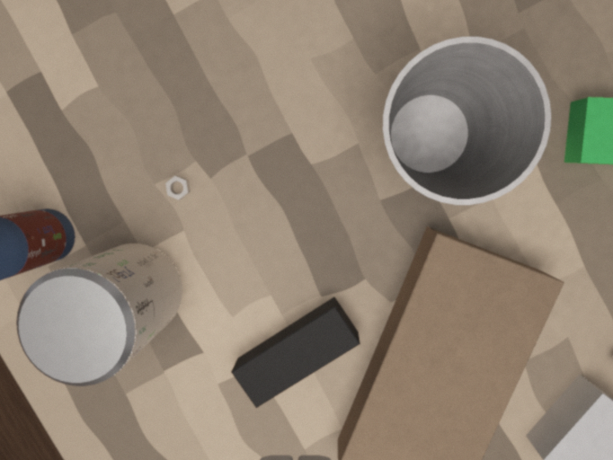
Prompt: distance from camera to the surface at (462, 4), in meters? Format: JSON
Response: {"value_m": 0.386}

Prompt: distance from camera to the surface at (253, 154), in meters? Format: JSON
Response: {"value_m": 0.406}

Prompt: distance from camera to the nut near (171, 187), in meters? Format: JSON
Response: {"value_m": 0.406}

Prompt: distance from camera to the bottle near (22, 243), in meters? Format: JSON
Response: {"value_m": 0.348}

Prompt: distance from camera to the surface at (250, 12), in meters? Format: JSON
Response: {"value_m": 0.393}

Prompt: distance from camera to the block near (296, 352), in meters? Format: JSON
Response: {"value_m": 0.391}

